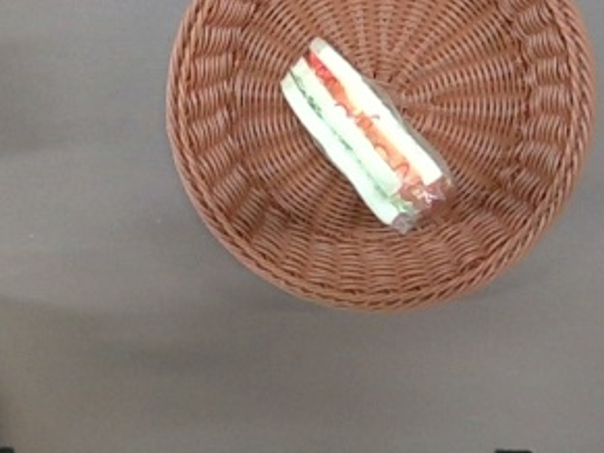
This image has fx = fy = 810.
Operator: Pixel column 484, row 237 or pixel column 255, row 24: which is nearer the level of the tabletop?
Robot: pixel column 255, row 24
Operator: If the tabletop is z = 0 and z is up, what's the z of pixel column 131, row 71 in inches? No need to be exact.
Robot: 0 inches
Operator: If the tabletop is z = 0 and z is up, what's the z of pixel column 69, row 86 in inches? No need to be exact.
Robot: 0 inches
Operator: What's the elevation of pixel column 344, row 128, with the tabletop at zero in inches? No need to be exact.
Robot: 3 inches
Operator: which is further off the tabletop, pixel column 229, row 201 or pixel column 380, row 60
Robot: pixel column 229, row 201
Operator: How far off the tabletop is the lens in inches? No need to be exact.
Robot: 24 inches
